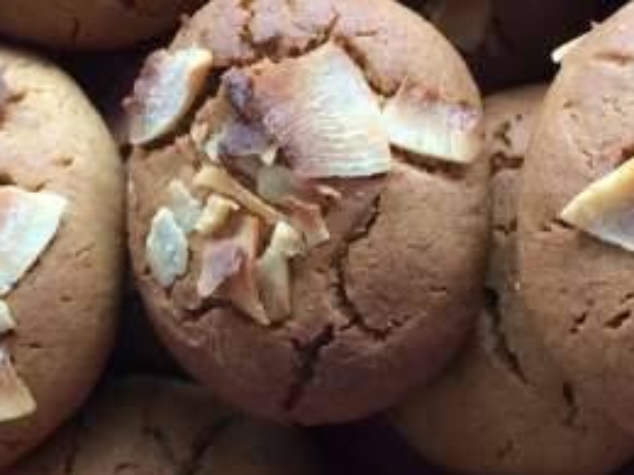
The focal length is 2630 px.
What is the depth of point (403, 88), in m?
0.31
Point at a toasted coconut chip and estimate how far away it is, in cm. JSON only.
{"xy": [315, 113], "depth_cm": 30.4}
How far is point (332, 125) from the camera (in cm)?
30.4
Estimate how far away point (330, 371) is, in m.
0.31
